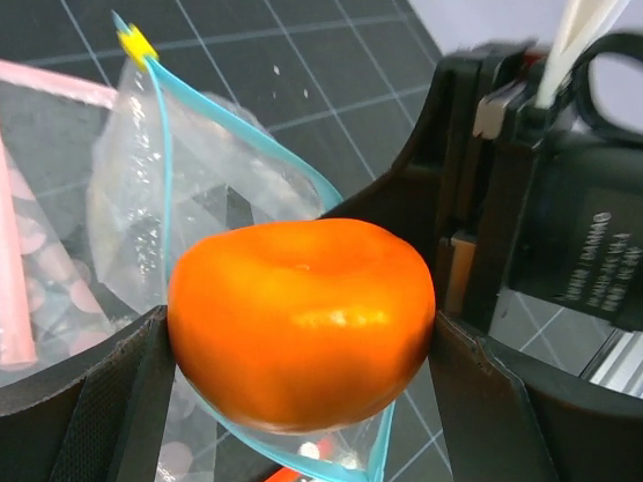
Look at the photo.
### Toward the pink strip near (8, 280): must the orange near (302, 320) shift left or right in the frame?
Left

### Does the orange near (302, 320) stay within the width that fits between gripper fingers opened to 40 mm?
Nope

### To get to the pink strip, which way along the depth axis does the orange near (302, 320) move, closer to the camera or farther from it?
Farther

